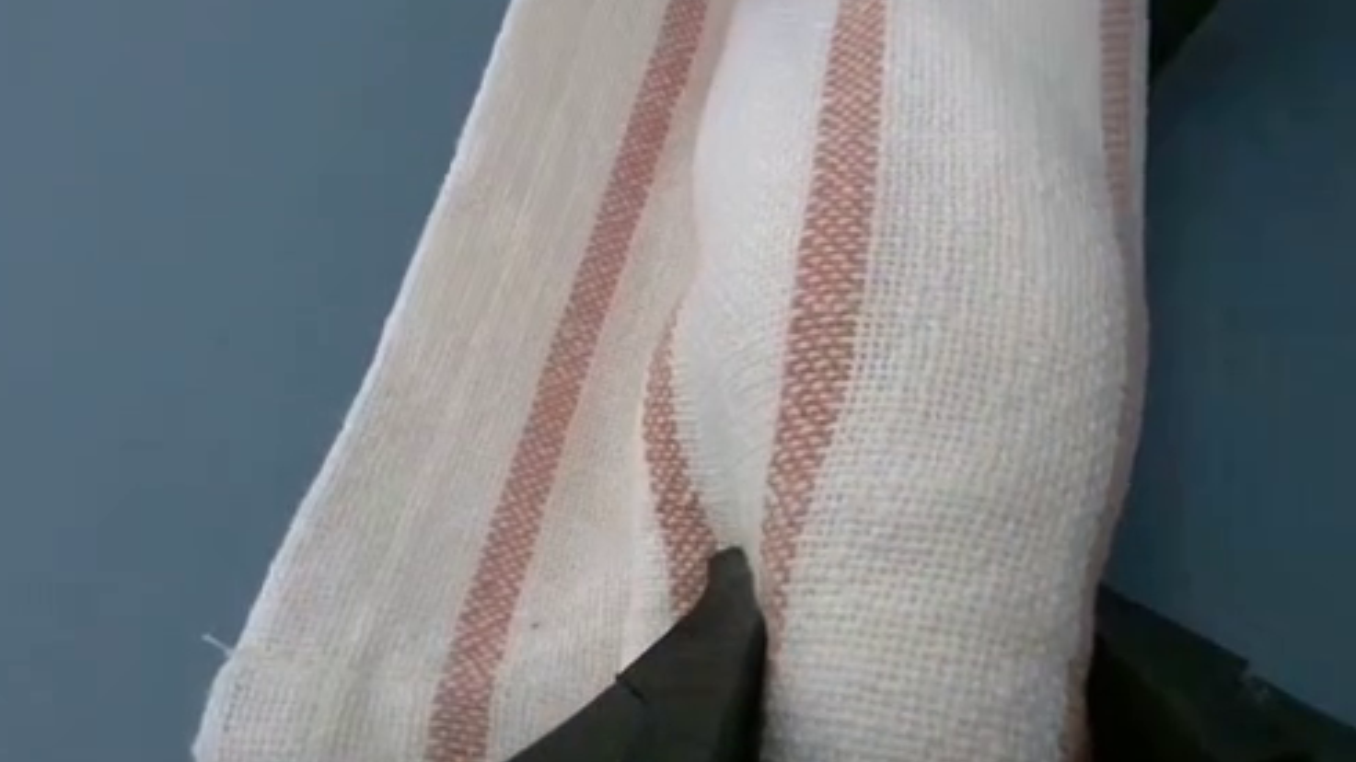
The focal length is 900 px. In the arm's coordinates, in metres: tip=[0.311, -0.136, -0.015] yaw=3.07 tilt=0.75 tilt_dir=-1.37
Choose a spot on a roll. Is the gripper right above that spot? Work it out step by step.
Roll: at (929, 589)
Spot straight below the gripper: (894, 617)
Gap right in the image ≈ 0.008 m
Gap up in the image ≈ -0.003 m
Image right, in the arm's axes = (cos(yaw), sin(yaw)) = (cos(3.07), sin(3.07)) = (-0.997, 0.072)
Image up, in the arm's axes = (-sin(yaw), cos(yaw)) = (-0.072, -0.997)
Move = gap right · image right + gap up · image up = 0.008 · (-0.997, 0.072) + (-0.003) · (-0.072, -0.997) = (-0.008, 0.004) m
New position = tip + move = (0.311, -0.136) + (-0.008, 0.004) = (0.303, -0.132) m
Distance to move = √((-0.008)² + 0.004²) = 0.009 m
Lined up (within 0.02 m)? 0.009 < 0.02, so yes
